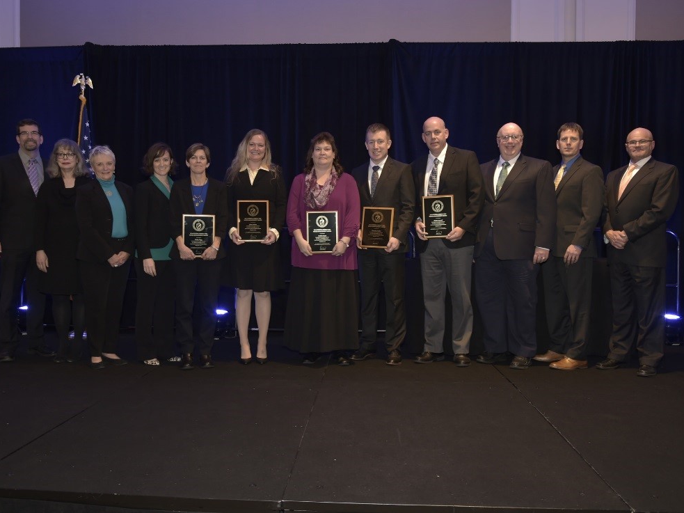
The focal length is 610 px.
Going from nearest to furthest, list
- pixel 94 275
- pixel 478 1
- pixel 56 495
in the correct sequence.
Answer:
pixel 56 495, pixel 94 275, pixel 478 1

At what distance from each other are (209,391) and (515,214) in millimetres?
2449

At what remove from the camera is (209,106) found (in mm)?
6487

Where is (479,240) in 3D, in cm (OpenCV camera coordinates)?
(101, -12, 453)

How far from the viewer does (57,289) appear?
4.42m

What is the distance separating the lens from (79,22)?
22.2 ft

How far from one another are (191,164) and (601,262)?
3.33m

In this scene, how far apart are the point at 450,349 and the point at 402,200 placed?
1.31 metres

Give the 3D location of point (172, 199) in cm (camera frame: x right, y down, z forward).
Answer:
(-121, -41, 432)

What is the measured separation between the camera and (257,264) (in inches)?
172

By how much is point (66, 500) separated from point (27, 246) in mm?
2943

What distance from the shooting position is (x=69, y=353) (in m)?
4.70

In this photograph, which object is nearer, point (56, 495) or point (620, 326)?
point (56, 495)

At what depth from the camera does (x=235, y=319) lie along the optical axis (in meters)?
6.31

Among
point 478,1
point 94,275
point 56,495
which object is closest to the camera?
point 56,495

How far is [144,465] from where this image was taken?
2565 mm

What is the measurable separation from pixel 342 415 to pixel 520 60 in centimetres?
448

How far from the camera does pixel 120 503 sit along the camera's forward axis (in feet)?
7.48

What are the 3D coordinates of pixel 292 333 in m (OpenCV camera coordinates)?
(-0.37, 0.58, 4.55)

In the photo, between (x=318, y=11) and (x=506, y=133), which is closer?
(x=506, y=133)

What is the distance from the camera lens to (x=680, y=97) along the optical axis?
20.3ft

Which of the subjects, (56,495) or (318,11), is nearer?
(56,495)

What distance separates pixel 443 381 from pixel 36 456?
2483 mm
